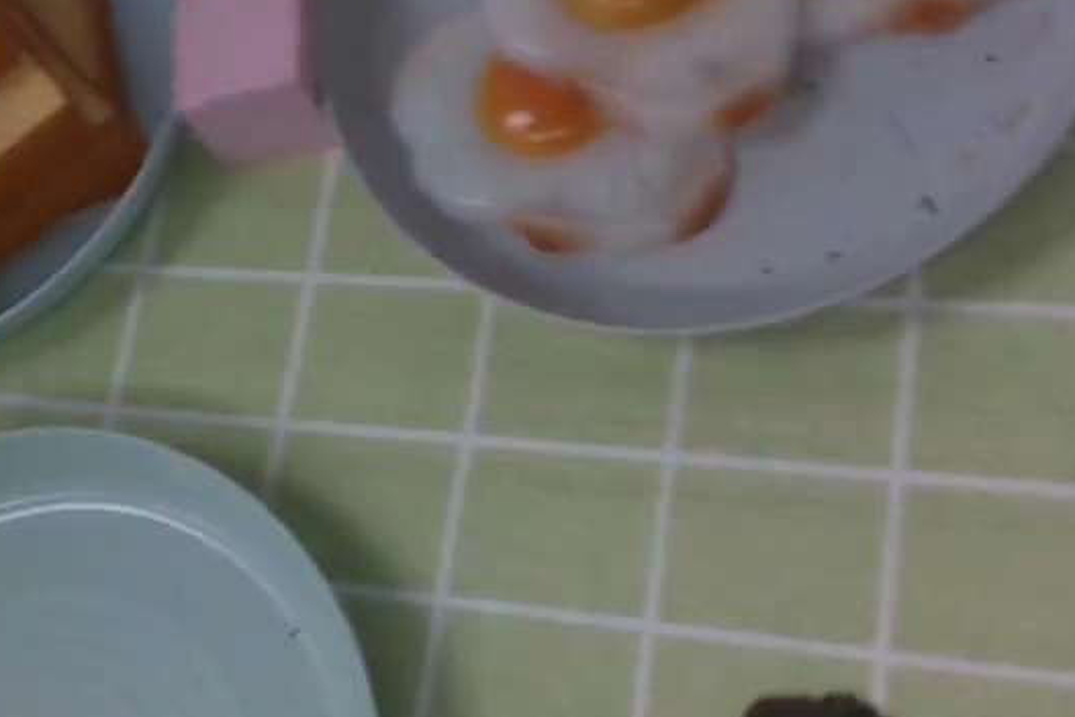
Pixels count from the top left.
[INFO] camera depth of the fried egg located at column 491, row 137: 46 cm
